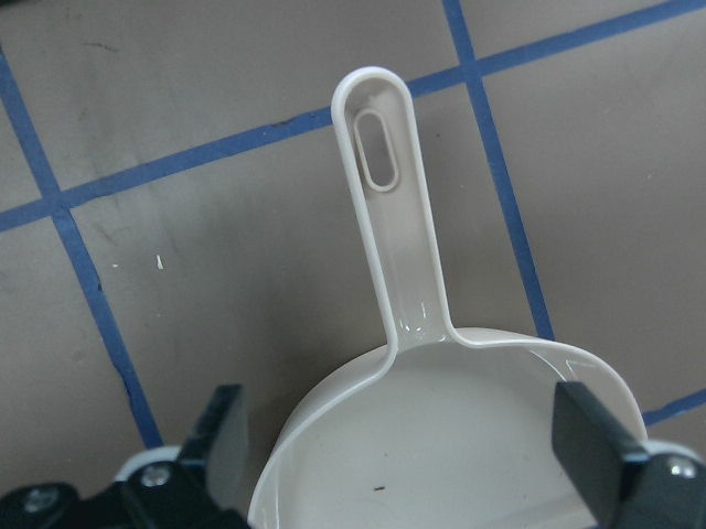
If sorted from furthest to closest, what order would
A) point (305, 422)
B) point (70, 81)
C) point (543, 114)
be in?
point (543, 114) → point (70, 81) → point (305, 422)

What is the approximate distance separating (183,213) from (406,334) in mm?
138

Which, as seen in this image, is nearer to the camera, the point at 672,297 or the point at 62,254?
the point at 62,254

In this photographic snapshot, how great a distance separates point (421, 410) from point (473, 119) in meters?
0.172

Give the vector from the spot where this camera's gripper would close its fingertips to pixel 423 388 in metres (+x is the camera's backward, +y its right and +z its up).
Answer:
(-0.143, 0.024, -0.035)

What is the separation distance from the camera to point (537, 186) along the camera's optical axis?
30.5 cm

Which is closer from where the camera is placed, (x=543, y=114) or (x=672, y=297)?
(x=543, y=114)

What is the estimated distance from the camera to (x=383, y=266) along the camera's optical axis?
240 mm

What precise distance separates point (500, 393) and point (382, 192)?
0.153 meters

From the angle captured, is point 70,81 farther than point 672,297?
No

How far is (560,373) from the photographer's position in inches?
12.04

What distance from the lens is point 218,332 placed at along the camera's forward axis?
0.292 meters

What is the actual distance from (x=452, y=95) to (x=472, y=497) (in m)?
0.240

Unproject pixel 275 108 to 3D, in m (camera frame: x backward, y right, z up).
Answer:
(-0.284, -0.048, 0.085)

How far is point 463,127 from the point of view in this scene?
0.297m

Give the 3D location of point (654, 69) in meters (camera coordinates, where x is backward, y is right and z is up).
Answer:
(-0.307, 0.175, 0.116)

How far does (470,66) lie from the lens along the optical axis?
0.294 metres

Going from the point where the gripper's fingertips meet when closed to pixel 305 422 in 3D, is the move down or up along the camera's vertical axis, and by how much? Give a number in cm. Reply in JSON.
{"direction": "down", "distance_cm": 3.4}

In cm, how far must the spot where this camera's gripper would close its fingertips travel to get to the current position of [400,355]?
13.9

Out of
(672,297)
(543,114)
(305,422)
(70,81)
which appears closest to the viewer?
(305,422)

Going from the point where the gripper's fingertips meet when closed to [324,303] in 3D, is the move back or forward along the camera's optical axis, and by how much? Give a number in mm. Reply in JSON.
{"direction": "forward", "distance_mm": 138}

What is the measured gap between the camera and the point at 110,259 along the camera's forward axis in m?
0.281

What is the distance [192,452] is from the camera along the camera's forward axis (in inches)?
4.27

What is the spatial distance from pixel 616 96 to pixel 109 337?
0.323 m

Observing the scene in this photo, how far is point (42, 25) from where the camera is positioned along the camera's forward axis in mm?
267

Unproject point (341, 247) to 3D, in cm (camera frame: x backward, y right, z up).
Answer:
(-29.5, -1.2, 0.9)

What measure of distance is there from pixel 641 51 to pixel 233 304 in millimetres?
281
